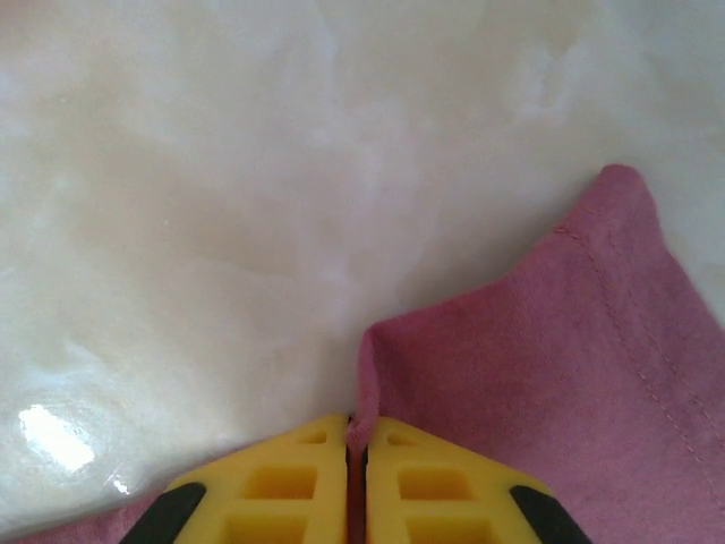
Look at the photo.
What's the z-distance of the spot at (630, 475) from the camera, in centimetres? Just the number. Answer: 9.7
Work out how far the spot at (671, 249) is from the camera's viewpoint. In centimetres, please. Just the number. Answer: 9.1
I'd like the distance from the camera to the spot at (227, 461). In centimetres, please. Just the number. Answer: 7.1
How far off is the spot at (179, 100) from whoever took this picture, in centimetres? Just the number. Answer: 8.6
